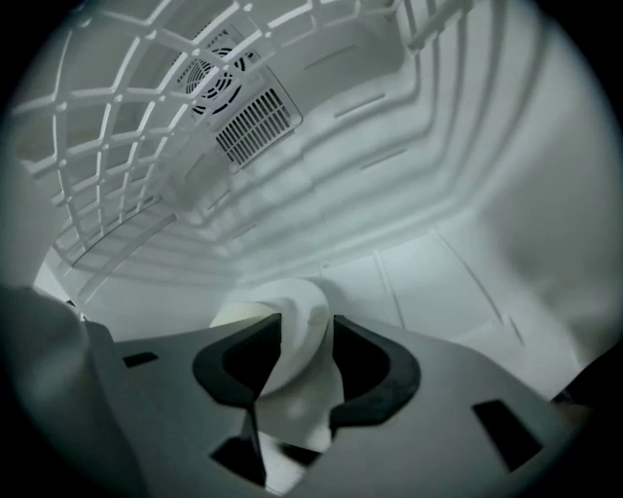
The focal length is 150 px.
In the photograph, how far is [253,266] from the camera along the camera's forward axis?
0.252 meters

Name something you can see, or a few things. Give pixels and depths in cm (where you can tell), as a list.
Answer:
- fridge floor (438,264): 9.7 cm
- wire shelf (117,126)

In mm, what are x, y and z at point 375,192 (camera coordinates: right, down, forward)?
(75, -62, 156)

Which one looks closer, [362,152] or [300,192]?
[362,152]

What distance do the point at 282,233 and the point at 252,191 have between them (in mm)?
71

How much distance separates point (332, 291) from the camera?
14.0 cm

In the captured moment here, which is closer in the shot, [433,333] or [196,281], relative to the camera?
[433,333]

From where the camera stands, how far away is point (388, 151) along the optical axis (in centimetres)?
12.9

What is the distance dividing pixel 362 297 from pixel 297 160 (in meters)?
0.154

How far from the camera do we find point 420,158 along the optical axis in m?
0.125

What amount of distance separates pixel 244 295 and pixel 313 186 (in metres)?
0.195

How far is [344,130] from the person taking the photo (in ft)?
0.411

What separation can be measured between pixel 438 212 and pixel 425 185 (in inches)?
1.37

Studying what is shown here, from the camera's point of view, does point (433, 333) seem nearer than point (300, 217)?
Yes

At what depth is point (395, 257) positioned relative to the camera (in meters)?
0.128

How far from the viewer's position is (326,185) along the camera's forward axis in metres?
0.161

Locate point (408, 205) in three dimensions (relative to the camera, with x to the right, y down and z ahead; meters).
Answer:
(0.118, -0.049, 0.155)

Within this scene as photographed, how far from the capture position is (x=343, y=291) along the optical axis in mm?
133
